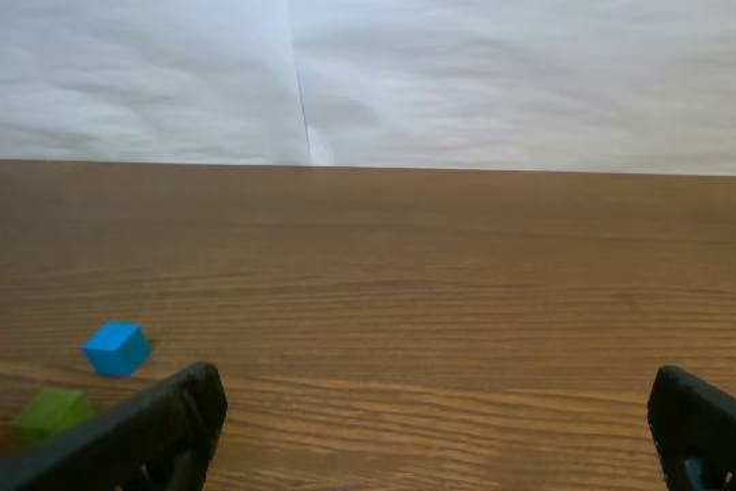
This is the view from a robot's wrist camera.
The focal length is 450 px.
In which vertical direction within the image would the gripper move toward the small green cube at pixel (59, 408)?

Down.

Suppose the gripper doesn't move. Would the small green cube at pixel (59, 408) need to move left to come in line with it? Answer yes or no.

No.

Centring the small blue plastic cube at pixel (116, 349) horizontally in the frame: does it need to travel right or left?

Right.

